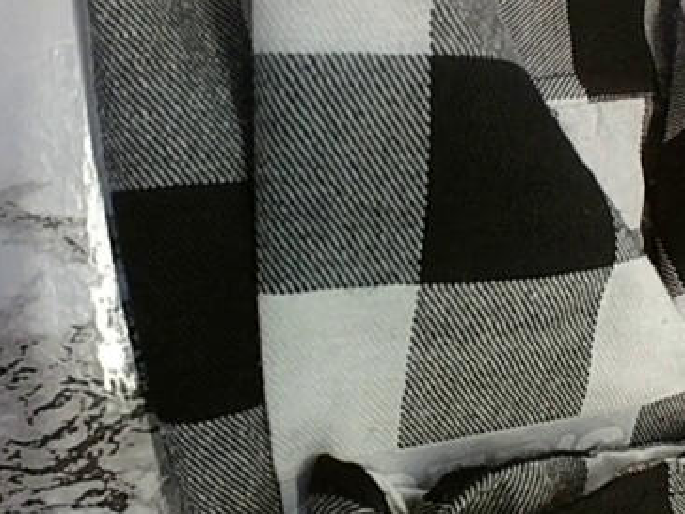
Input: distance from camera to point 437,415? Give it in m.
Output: 0.109
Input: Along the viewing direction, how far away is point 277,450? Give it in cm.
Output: 10.4
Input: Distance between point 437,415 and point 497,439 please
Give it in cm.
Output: 1.5
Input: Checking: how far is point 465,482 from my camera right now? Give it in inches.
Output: 4.3
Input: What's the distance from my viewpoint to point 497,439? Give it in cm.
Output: 11.4
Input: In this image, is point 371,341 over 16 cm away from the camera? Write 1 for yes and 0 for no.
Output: 0
